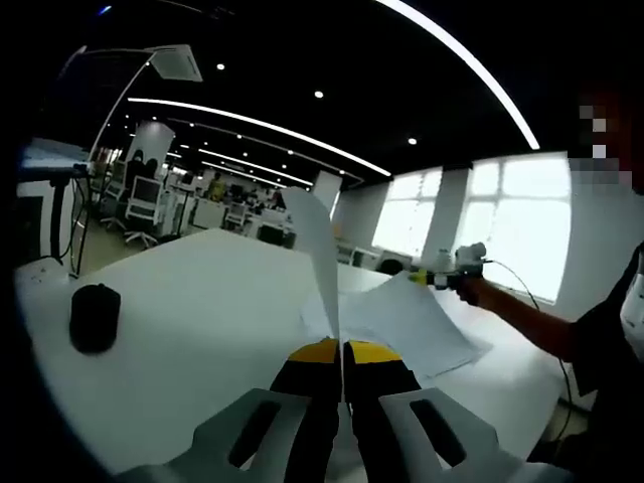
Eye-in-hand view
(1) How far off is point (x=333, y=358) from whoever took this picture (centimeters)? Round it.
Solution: 9cm
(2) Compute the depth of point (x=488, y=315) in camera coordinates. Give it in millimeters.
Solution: 724mm
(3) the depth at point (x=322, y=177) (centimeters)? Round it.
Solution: 544cm
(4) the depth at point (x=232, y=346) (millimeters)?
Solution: 188mm
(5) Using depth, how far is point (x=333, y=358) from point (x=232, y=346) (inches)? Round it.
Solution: 6in
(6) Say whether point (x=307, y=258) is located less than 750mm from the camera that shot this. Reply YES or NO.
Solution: NO
